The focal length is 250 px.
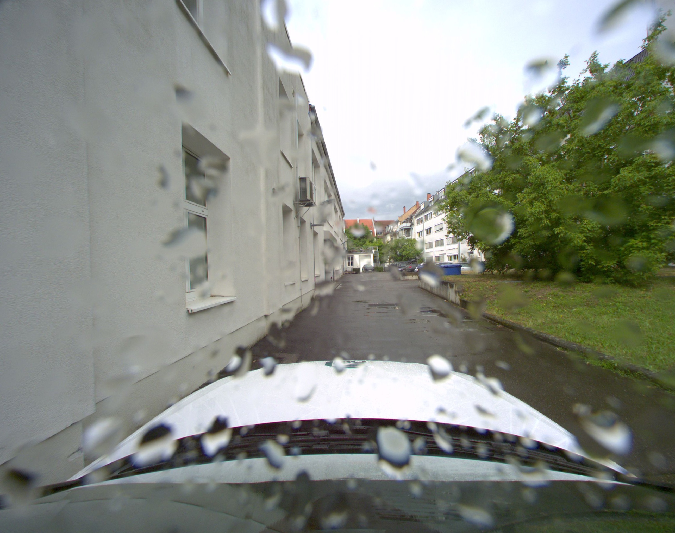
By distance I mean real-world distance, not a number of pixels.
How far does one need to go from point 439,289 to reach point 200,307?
10.3m

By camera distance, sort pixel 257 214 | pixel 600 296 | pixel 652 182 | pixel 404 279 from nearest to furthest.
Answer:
pixel 257 214 → pixel 600 296 → pixel 652 182 → pixel 404 279

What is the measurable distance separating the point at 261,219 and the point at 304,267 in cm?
476

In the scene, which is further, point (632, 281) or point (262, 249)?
point (632, 281)

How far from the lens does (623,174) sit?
6.28 m

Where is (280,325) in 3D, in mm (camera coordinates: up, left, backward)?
(-1453, 1500, -6177)

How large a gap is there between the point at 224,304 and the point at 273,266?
203cm

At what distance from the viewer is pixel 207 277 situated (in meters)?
4.11

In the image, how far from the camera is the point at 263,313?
212 inches

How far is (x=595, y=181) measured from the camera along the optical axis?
26.4ft

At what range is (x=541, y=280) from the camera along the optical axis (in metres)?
9.04

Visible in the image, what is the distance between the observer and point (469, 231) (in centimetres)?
1126

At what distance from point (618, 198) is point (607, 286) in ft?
9.06

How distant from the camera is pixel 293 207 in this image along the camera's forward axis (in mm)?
8259

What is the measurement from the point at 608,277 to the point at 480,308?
4.08 metres

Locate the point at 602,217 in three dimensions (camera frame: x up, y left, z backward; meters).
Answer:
(1.40, -7.76, -7.54)

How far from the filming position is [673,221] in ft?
23.9

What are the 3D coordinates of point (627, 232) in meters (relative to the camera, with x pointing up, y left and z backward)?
(1.05, -9.20, -8.13)

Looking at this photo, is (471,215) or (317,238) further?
(317,238)

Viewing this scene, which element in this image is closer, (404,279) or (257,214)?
(257,214)

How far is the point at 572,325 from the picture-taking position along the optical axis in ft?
17.3

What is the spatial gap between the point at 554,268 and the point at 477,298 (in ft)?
10.1

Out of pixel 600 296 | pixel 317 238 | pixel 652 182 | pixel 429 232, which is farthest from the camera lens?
pixel 429 232
